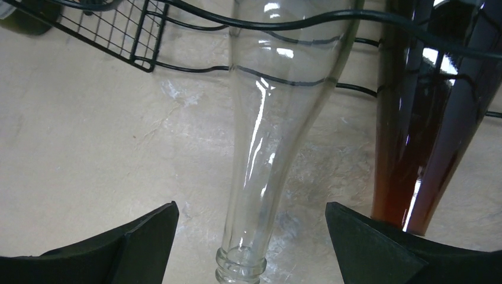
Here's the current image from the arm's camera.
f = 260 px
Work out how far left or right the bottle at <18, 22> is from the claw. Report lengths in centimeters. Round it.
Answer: The lateral move that lines the hand up with the bottle at <18, 22> is 24 cm to the left.
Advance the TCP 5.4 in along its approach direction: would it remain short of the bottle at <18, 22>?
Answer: yes
